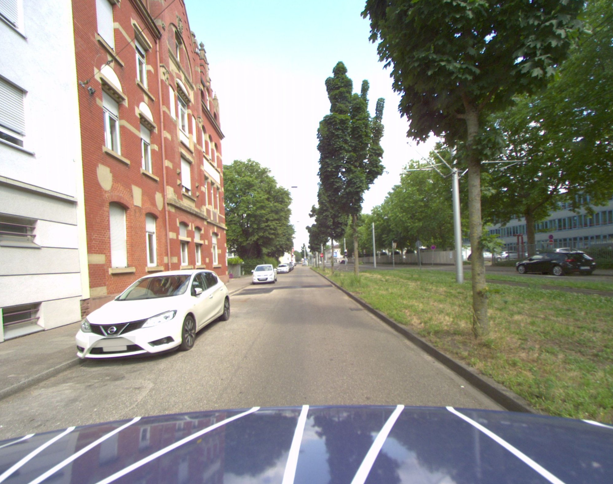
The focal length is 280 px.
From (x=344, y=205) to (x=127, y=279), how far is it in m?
9.87

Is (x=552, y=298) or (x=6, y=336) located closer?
(x=6, y=336)

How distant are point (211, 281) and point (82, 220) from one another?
4.67 meters

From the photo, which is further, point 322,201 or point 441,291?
point 322,201

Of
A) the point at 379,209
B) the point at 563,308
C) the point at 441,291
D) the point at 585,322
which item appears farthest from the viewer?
the point at 379,209

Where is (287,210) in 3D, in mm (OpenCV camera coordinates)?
(-2949, -4765, 44159)

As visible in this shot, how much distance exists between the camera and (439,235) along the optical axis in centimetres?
3948

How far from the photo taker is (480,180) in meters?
4.35

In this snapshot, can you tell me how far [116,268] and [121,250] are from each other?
0.75 meters

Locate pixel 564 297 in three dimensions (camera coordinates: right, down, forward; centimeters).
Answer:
(766, 167, 823)

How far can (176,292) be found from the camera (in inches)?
299

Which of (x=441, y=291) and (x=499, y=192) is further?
(x=499, y=192)

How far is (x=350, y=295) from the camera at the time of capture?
12071mm

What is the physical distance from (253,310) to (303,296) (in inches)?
144

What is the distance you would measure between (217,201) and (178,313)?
61.3ft

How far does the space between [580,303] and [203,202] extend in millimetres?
18608

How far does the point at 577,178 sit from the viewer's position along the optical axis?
22511 millimetres

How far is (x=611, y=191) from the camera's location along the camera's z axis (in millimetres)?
23103

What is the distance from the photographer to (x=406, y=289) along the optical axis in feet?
42.7

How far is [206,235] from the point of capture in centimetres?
1890

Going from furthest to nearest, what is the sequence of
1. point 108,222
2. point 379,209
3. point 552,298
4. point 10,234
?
point 379,209
point 108,222
point 552,298
point 10,234

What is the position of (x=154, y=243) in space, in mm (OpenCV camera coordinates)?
(-6966, 110, 12870)

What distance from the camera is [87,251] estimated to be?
28.0 ft
